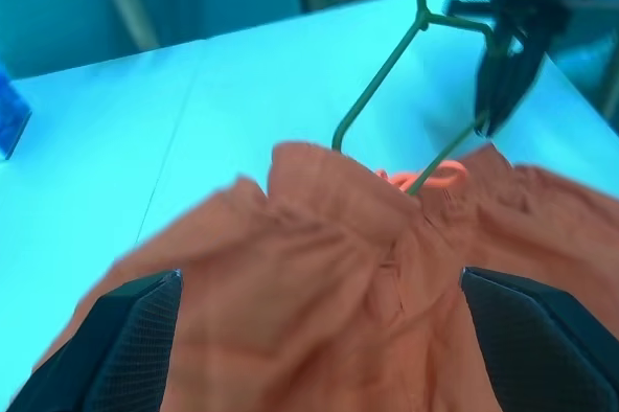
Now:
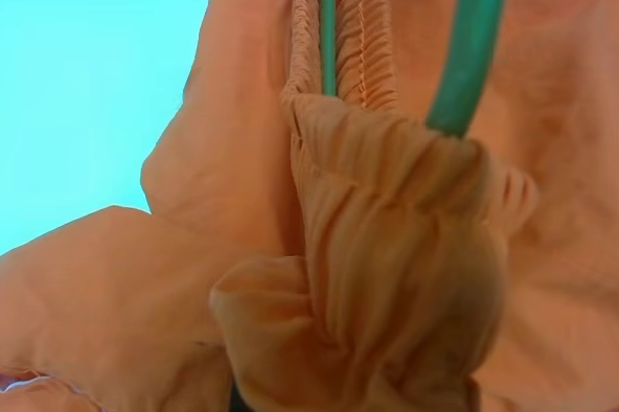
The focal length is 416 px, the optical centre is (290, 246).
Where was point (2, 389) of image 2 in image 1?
out of view
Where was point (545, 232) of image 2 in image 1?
out of view
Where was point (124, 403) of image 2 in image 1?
out of view
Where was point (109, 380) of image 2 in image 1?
out of view
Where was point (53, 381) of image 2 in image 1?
out of view
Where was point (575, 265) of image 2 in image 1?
out of view
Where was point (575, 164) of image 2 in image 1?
out of view
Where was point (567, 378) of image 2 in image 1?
out of view
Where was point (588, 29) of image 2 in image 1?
out of view
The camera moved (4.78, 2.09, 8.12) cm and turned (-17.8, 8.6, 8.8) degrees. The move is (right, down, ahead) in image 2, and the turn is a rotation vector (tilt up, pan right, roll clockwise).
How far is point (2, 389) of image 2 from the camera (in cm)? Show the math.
Match in image 1: out of view, so can't triangulate
Depth ≈ 11.7 cm
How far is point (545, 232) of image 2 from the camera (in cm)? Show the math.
Match in image 1: out of view, so can't triangulate
Depth ≈ 12.4 cm
